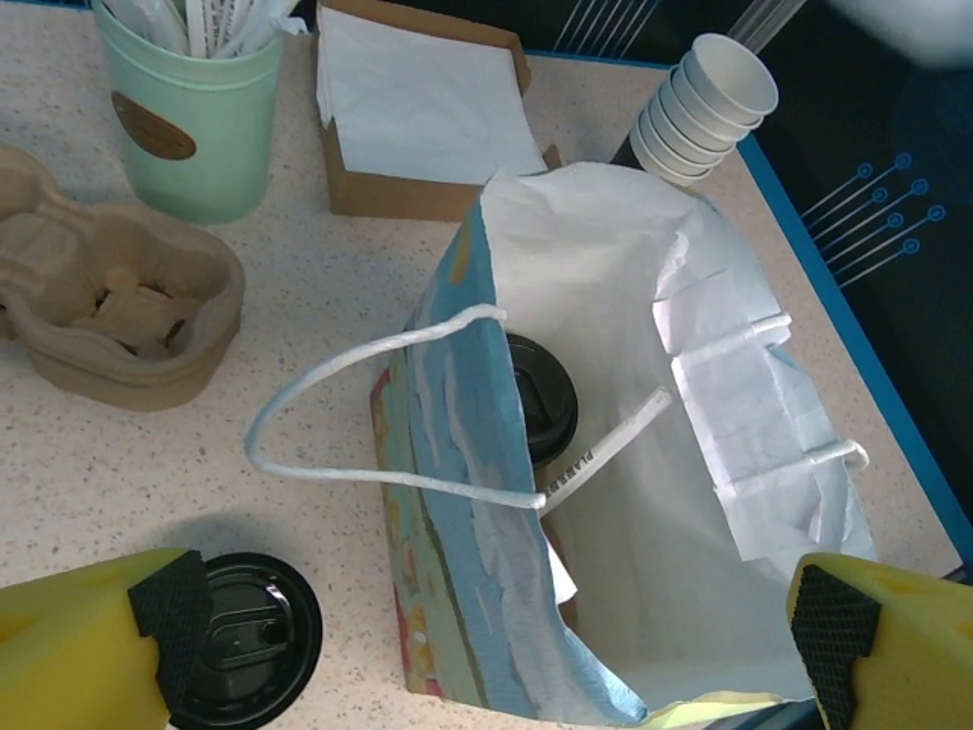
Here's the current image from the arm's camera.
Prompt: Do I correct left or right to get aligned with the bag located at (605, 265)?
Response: right

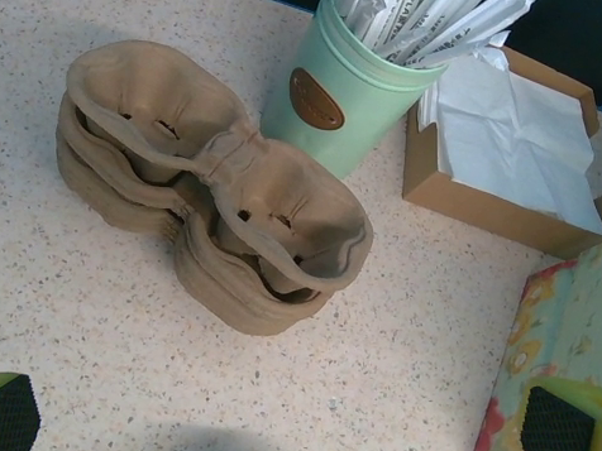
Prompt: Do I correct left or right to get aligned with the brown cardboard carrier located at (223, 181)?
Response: left

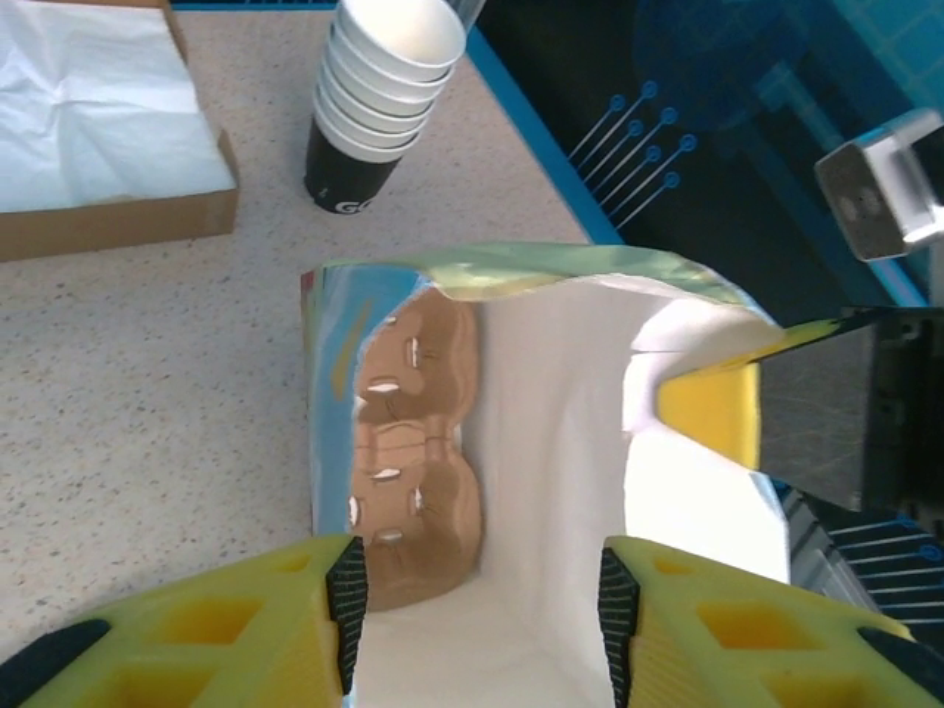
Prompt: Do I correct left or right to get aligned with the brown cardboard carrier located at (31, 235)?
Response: left

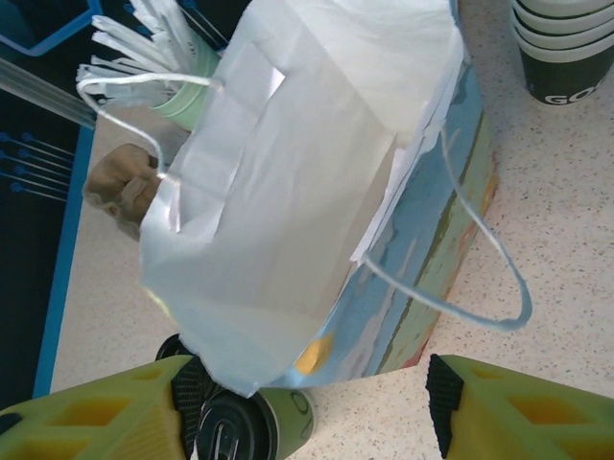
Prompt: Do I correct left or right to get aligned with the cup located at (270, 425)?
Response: left

